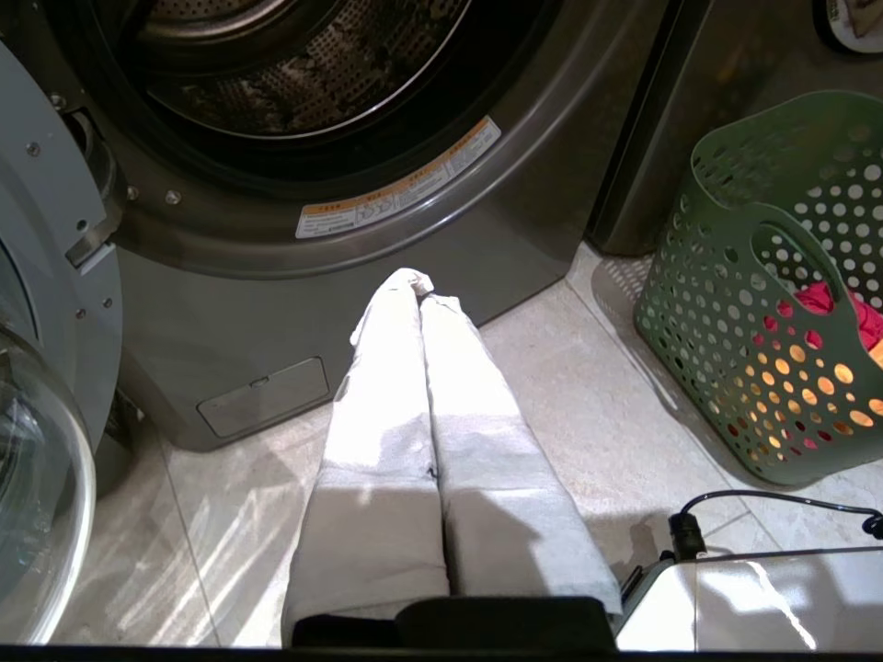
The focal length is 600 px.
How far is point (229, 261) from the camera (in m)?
0.587
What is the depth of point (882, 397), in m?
0.542
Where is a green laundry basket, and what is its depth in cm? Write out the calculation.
Position in the image: (814, 196)
Endpoints: (792, 100), (792, 483)
Size in the image = 483 - 100 = 383 px
Physical size: about 46.8 cm
Distance from the camera = focal length * physical size / size in the image = 600 * 46.8 / 383 = 73.3 cm
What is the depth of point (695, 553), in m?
0.543
